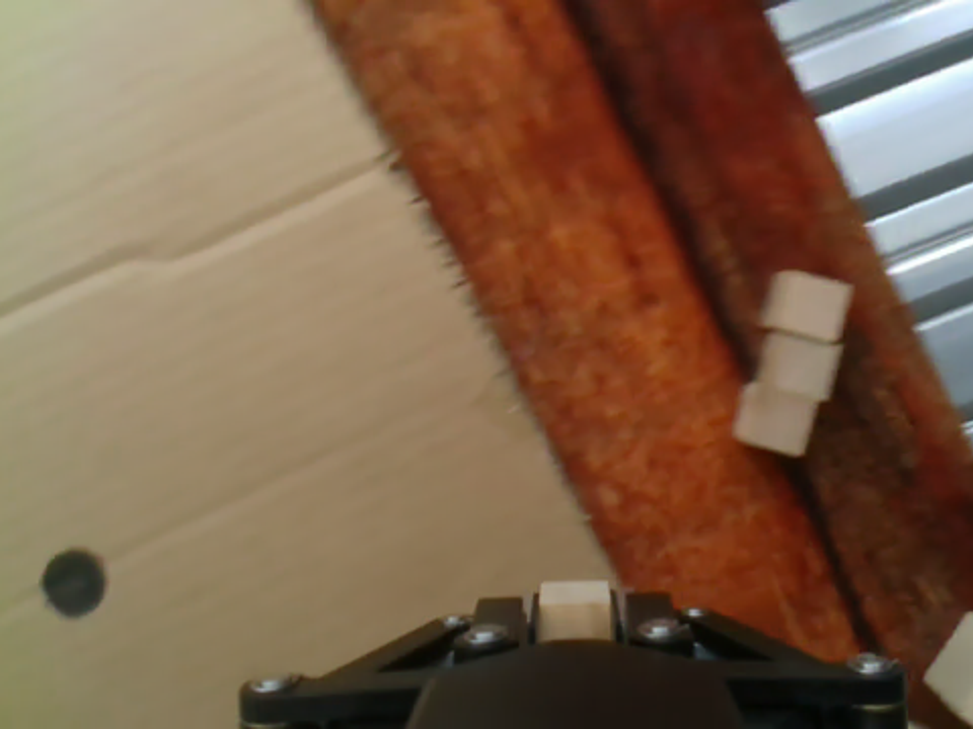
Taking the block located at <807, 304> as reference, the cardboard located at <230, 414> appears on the left side in the photo.
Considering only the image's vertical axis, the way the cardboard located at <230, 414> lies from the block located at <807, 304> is down.
